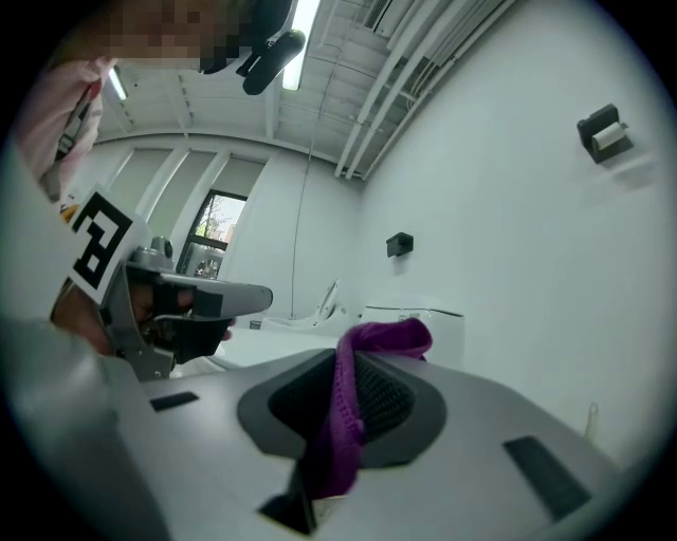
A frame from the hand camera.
(1) Which of the two, the spot at [417, 209] or the spot at [346, 232], is further from the camera?
Solution: the spot at [346, 232]
(2) Which of the two, the spot at [206, 243] or the spot at [330, 331], is further from the camera?
Solution: the spot at [206, 243]
(3) Which of the two, the spot at [279, 224] or the spot at [341, 188], is further from the camera?
Solution: the spot at [341, 188]
